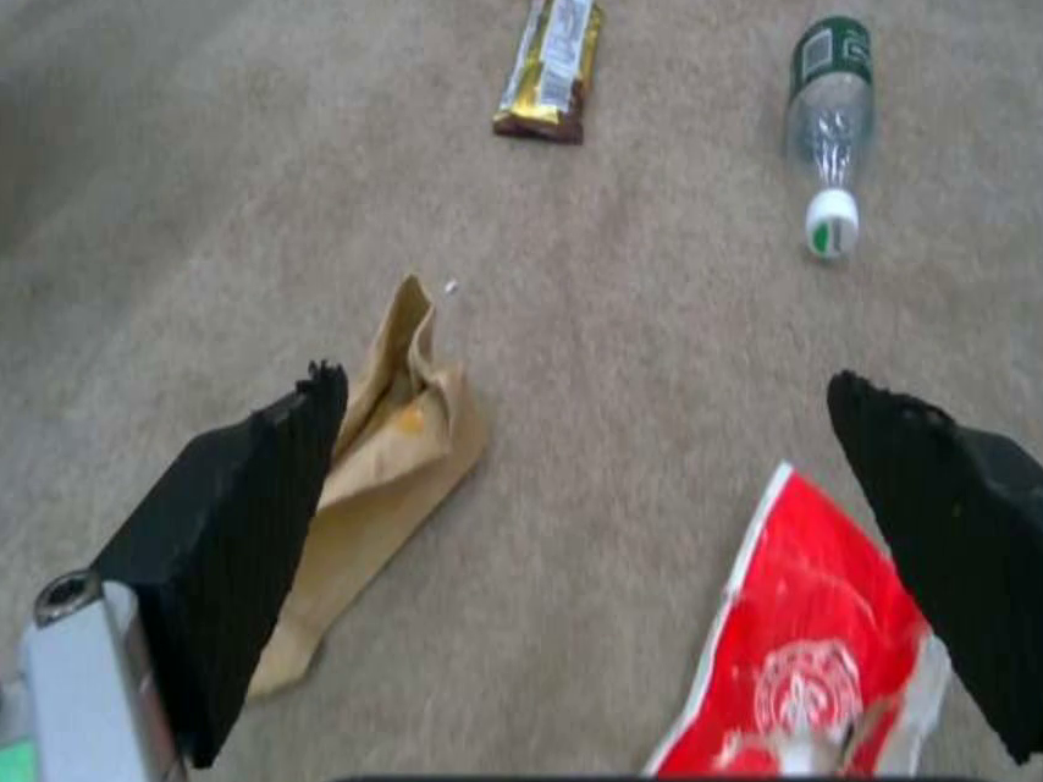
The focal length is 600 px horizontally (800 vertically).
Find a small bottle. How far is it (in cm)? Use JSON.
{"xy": [829, 121], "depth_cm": 41.5}
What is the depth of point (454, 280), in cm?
40.5
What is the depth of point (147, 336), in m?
0.383
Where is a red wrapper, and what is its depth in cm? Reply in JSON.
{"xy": [811, 633], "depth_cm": 24.9}
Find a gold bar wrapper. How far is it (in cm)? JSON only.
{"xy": [550, 59], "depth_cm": 49.7}
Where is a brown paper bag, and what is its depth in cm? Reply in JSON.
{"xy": [376, 475], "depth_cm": 26.7}
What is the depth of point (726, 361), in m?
0.368
